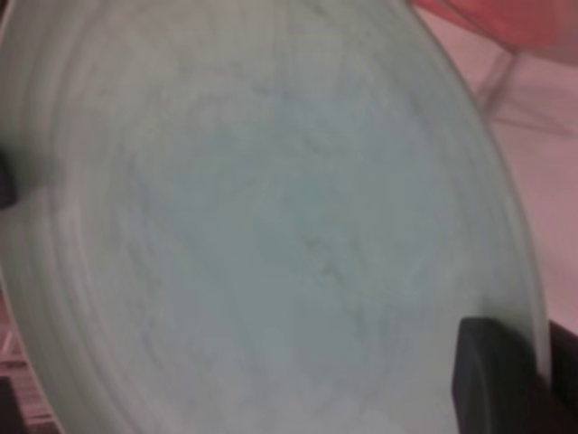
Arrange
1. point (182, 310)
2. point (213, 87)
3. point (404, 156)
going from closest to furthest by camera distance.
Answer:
1. point (404, 156)
2. point (213, 87)
3. point (182, 310)

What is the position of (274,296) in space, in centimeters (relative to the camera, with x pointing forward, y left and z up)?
(16.1, 0.3, -2.2)

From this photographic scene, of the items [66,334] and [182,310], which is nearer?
[182,310]

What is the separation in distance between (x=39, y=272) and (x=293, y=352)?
11.1cm

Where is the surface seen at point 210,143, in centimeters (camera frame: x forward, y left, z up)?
(16.1, 2.1, 2.3)

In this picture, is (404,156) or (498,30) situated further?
(498,30)

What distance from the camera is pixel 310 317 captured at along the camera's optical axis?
0.155m

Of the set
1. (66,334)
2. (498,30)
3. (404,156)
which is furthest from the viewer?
(498,30)

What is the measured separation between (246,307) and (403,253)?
0.056 meters

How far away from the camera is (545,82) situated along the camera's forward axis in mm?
278

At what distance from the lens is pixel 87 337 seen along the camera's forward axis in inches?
8.43

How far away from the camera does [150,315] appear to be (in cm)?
19.3

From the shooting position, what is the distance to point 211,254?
0.560ft

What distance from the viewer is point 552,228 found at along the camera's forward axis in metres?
0.268

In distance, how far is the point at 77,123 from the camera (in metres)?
0.186

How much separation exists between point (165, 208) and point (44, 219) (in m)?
0.059

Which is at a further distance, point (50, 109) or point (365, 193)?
point (50, 109)

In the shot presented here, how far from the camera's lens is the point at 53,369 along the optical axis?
0.217 metres

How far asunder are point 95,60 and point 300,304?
9.9cm

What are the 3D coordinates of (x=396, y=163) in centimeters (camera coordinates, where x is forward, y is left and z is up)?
(12.8, -2.6, 1.4)

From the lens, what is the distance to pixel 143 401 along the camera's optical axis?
0.669 feet

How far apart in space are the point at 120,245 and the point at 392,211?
10.3 centimetres

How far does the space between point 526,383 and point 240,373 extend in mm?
98
